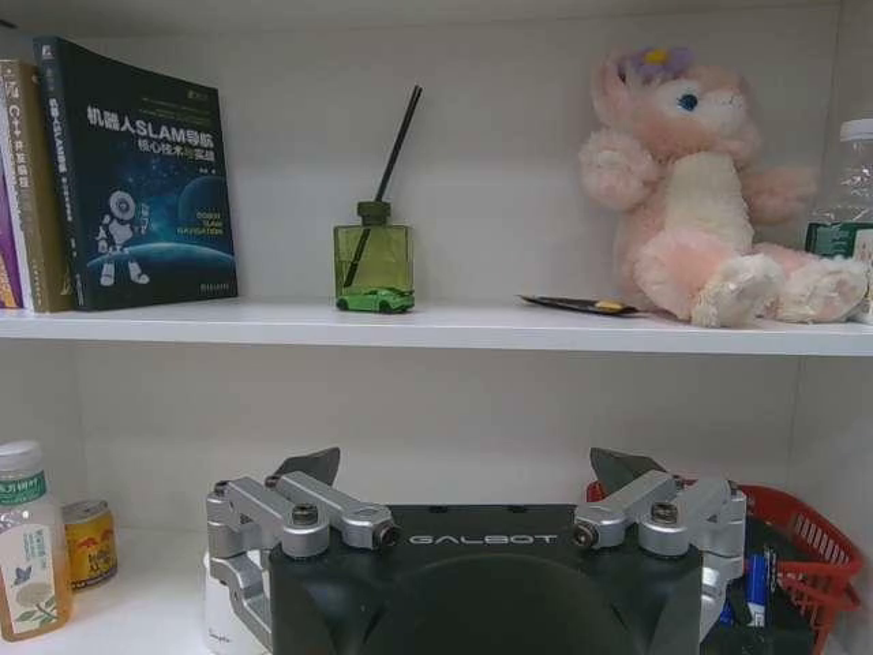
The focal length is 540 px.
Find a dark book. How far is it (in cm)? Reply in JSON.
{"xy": [138, 146], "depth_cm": 56.7}
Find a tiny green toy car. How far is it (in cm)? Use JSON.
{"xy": [386, 300], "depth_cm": 50.6}
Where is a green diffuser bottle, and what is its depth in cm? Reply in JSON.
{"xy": [374, 249], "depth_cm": 63.2}
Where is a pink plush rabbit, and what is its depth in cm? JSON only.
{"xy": [669, 163], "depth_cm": 51.4}
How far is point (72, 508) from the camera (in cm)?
65.5
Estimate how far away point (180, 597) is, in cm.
62.5
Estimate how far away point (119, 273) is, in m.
0.546
